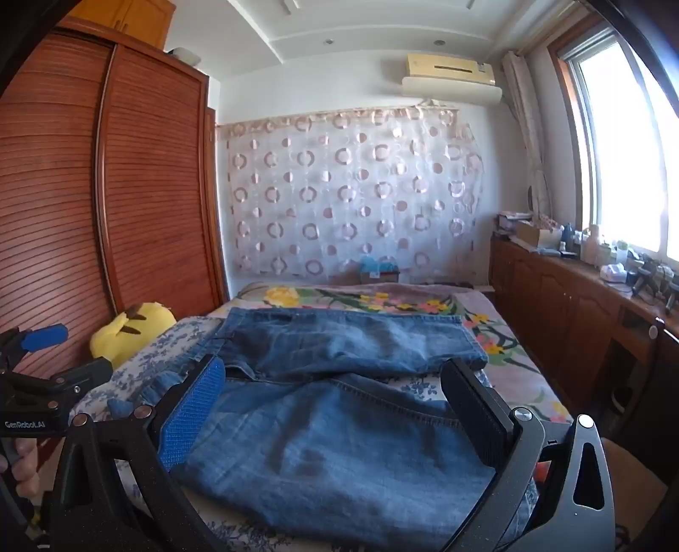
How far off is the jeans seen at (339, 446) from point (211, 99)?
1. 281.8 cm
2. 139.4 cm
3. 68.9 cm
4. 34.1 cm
1. 281.8 cm
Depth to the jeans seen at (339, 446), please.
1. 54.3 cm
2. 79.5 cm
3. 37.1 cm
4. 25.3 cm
4. 25.3 cm
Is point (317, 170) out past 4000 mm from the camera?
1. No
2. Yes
1. No
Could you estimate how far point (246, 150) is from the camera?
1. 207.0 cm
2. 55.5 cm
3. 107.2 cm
1. 207.0 cm
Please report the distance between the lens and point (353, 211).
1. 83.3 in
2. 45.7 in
1. 83.3 in
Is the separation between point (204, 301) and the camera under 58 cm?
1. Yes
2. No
2. No
